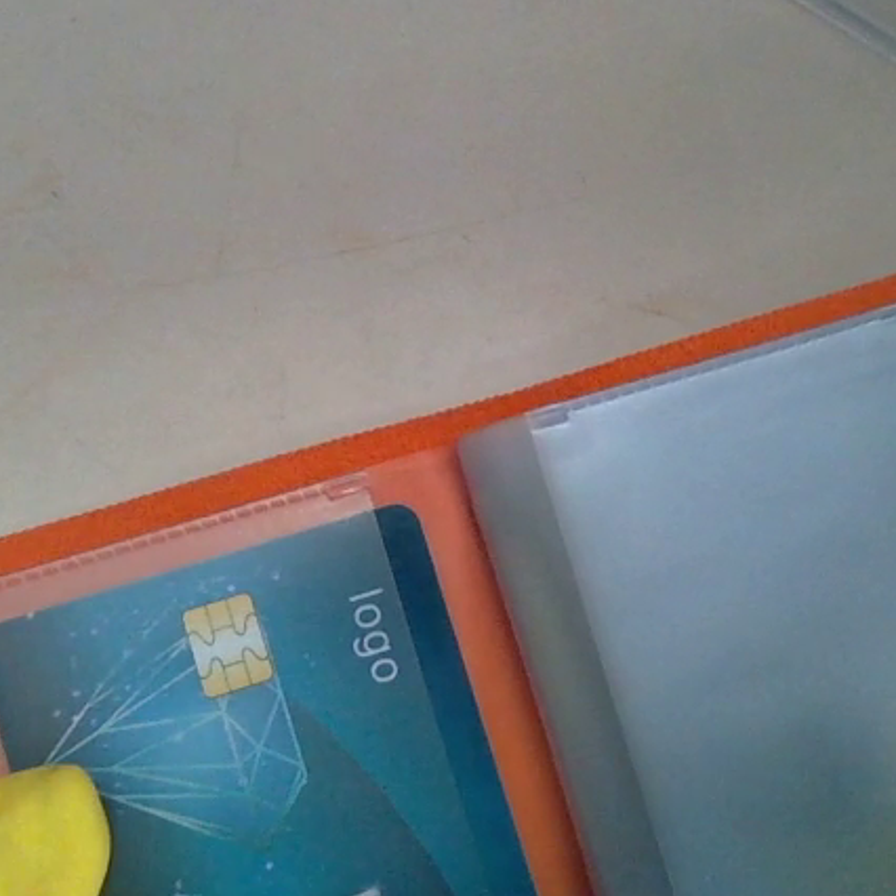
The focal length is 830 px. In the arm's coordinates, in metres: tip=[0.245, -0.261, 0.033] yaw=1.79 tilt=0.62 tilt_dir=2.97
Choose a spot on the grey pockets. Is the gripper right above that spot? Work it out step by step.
Grey pockets: pixel (791, 669)
Spot straight below the gripper: (484, 782)
Offset right in the image ≈ 0.037 m
Offset up in the image ≈ 0.014 m
Image right, in the arm's axes = (cos(yaw), sin(yaw)) = (cos(1.79), sin(1.79)) = (-0.217, 0.976)
Image up, in the arm's axes = (-sin(yaw), cos(yaw)) = (-0.976, -0.217)
Move = offset right × image right + offset up × image up = 0.037 × (-0.217, 0.976) + 0.014 × (-0.976, -0.217) = (-0.022, 0.033) m
Goal = tip + move = (0.245, -0.261) + (-0.022, 0.033) = (0.223, -0.228) m
Length of the move = √((-0.022)² + 0.033²) = 0.040 m
Lined up (within 0.02 m)? 0.040 ≥ 0.02, so no
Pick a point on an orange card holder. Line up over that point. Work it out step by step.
Orange card holder: pixel (455, 470)
Spot straight below the gripper: (484, 782)
Offset right in the image ≈ -0.004 m
Offset up in the image ≈ 0.041 m
Image right, in the arm's axes = (cos(yaw), sin(yaw)) = (cos(1.79), sin(1.79)) = (-0.217, 0.976)
Image up, in the arm's axes = (-sin(yaw), cos(yaw)) = (-0.976, -0.217)
Move = offset right × image right + offset up × image up = -0.004 × (-0.217, 0.976) + 0.041 × (-0.976, -0.217) = (-0.039, -0.013) m
Goal = tip + move = (0.245, -0.261) + (-0.039, -0.013) = (0.206, -0.274) m
Length of the move = √((-0.039)² + (-0.013)²) = 0.041 m
Already lined up (within 0.02 m)? 0.041 ≥ 0.02, so no
